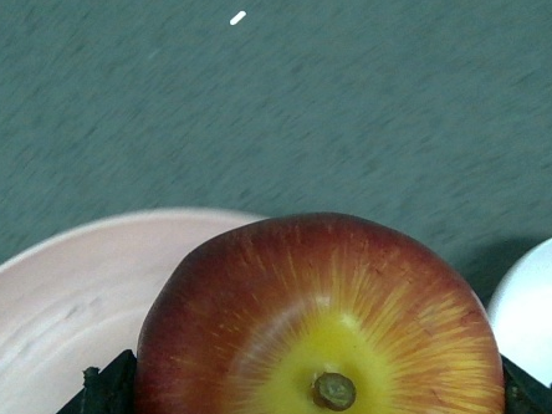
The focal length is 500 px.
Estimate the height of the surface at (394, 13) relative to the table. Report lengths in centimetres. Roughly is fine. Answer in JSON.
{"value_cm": 0}
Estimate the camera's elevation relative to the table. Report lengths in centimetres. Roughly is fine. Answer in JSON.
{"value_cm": 20}
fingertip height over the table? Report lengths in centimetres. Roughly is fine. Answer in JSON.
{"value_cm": 10}
